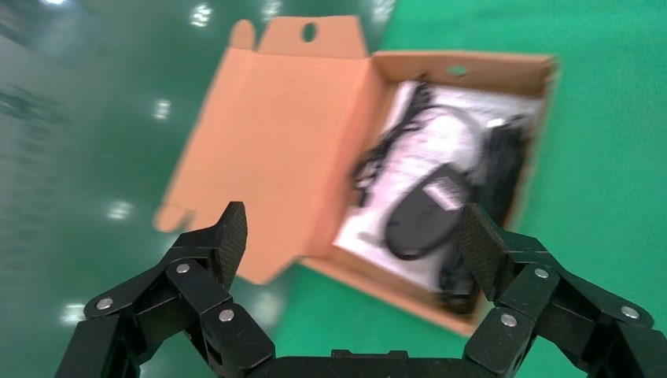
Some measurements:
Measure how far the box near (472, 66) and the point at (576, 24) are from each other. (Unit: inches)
4.4 in.
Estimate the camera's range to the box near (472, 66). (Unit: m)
0.309 m.
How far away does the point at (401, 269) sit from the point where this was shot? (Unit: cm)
33.8 cm.
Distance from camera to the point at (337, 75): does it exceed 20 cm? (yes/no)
Yes.
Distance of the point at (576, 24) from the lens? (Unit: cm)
31.9 cm.
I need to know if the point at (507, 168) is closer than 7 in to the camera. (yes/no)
No.
